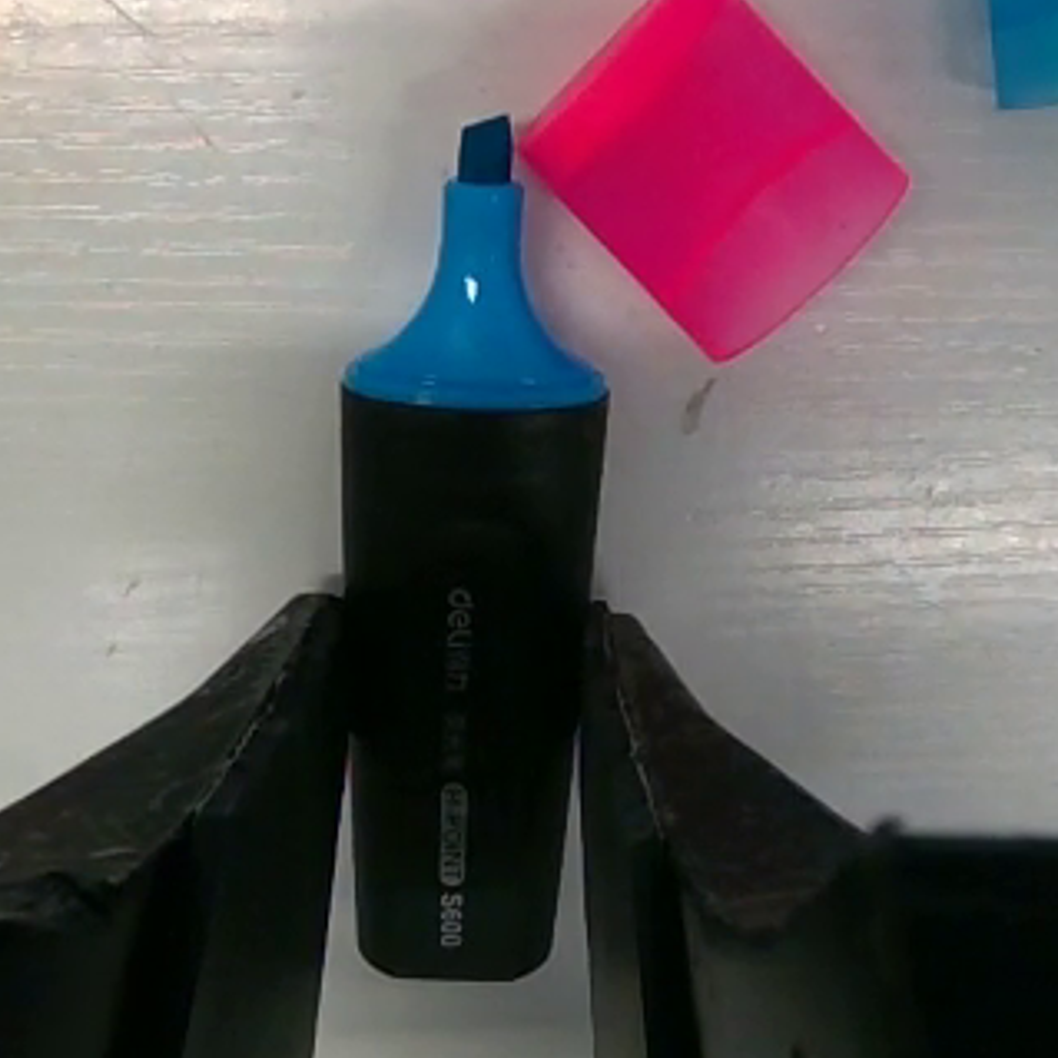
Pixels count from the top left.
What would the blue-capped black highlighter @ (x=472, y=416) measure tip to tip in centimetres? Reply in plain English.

Approximately 10 cm.

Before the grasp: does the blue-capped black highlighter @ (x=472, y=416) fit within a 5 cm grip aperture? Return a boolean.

True

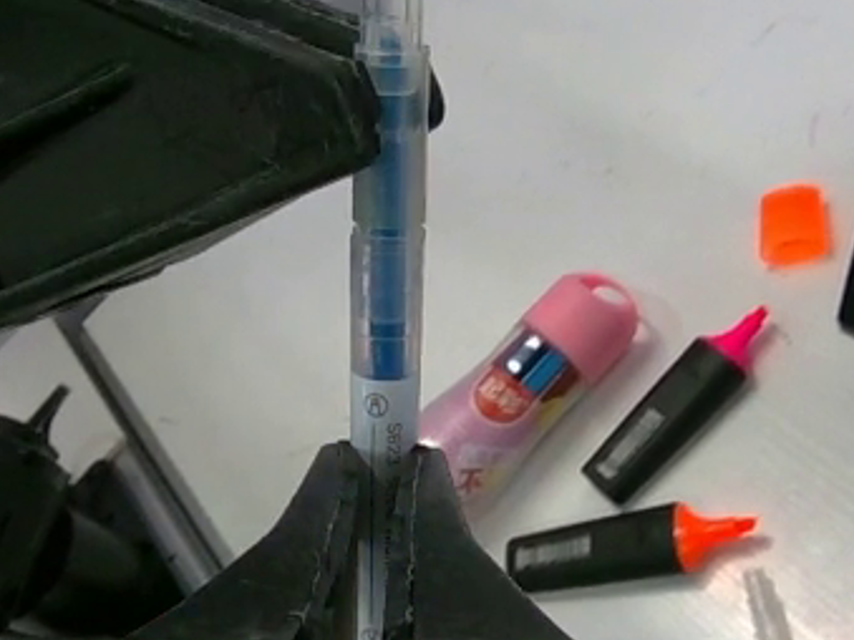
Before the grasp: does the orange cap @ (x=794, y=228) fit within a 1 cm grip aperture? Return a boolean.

False

